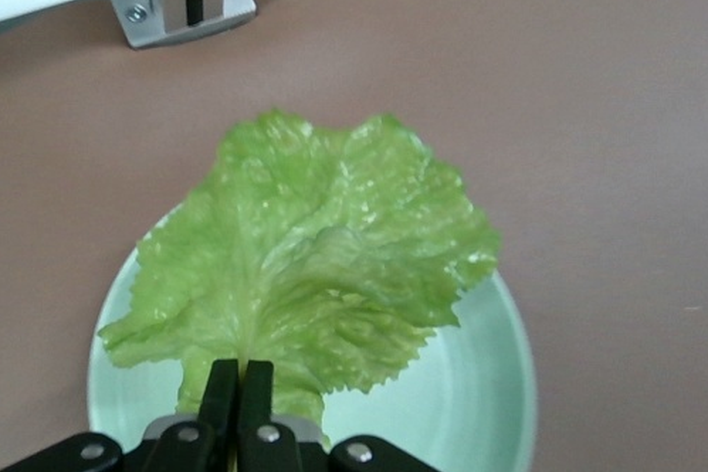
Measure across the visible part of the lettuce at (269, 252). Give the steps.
Physical size ≈ 9.2 cm
Edges: (191, 190), (407, 363)
Apparent size = √((407 − 191)² + (363 − 190)²) = 277 px
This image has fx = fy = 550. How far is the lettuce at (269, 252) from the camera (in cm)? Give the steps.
Distance from the camera = focal length × physical size / apparent size = 550 × 9.2 / 277 = 18.3 cm
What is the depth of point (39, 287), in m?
0.267
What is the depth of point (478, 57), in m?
0.341
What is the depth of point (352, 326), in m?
0.167
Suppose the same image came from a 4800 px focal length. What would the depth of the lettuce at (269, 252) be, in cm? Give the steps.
Distance from the camera = focal length × physical size / apparent size = 4800 × 9.2 / 277 = 159.4 cm
